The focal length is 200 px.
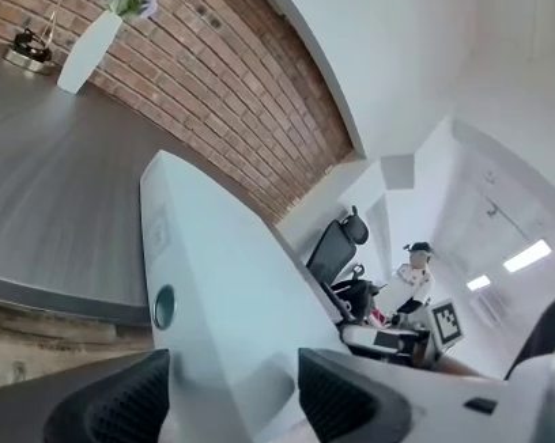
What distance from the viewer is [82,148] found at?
20.5 cm

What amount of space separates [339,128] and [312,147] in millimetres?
217

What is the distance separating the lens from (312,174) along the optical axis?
1367mm

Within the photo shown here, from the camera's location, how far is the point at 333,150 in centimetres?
132.7

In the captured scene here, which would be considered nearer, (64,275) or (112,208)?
(64,275)

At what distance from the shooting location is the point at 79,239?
0.379ft

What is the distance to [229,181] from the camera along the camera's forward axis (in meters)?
0.919

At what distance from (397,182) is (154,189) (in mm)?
1670

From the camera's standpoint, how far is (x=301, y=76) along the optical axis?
91.4cm

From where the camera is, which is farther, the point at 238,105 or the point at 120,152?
the point at 238,105

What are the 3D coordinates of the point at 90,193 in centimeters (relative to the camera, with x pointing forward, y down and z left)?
(16.2, -3.6, 19.2)

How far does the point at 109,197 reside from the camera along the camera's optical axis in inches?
7.24

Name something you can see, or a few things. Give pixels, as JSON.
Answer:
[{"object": "folder", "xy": [214, 283]}]

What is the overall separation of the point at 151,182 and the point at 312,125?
3.669 ft

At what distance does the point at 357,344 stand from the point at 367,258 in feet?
10.395

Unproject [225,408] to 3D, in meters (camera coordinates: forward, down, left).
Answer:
(0.062, 0.077, 0.019)

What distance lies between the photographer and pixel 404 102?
1.145 m

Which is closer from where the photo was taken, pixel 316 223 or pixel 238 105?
pixel 238 105
